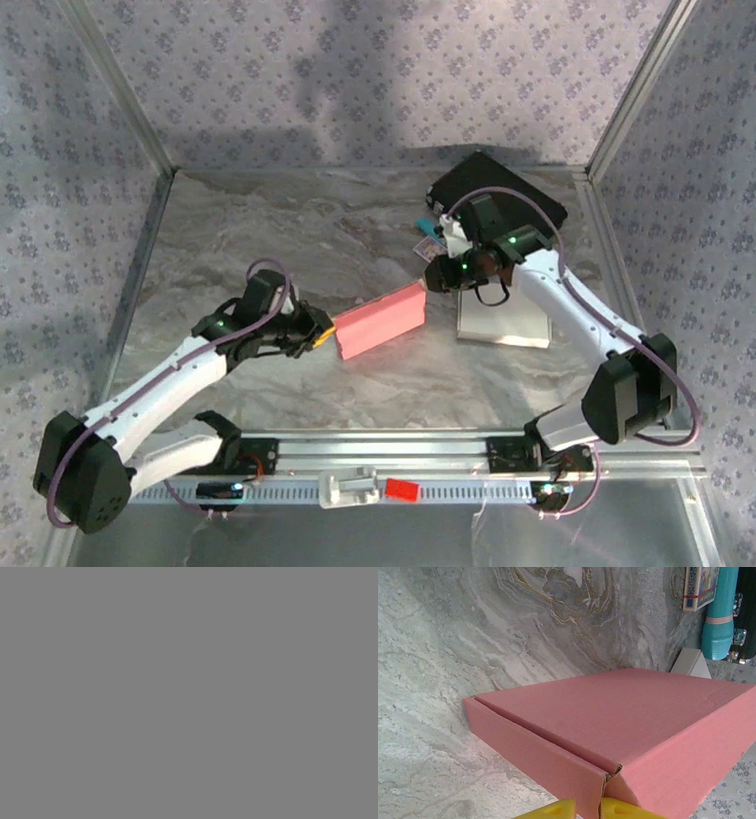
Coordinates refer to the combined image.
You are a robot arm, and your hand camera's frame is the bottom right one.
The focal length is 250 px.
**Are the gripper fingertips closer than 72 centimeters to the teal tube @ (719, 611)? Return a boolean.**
True

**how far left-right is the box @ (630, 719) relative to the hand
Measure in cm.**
Roughly 2.4 centimeters to the right.

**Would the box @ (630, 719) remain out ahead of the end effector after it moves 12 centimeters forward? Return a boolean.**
False

